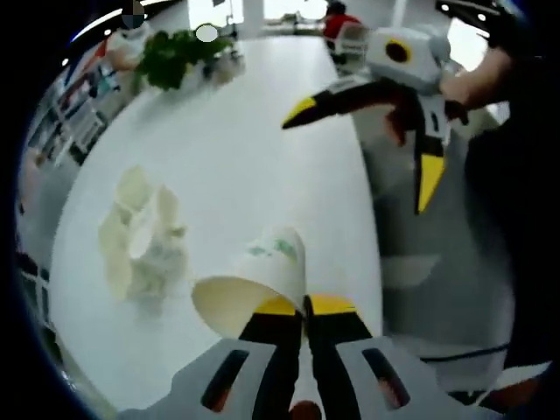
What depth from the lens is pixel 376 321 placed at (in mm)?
213

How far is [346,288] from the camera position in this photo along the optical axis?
0.772 ft

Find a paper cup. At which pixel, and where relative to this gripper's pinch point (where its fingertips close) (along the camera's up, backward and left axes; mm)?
(258,284), offset (17, 40, 17)

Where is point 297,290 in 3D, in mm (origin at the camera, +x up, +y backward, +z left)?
(-40, -94, 2)

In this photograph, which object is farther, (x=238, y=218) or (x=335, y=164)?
(x=335, y=164)

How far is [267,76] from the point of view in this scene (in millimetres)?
540

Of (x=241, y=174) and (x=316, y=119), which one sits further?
(x=241, y=174)

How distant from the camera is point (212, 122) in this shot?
399 mm

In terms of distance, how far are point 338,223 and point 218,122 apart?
38.0cm

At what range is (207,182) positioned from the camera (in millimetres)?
310

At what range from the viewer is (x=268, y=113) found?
1.345 ft

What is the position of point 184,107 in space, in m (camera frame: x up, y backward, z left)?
(0.363, -0.459, 0.390)

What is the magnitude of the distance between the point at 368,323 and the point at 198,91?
0.842 metres

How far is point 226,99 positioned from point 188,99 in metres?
0.190

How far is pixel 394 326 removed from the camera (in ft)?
0.686

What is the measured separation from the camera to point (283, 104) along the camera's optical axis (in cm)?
43.2

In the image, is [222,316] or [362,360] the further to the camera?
[222,316]
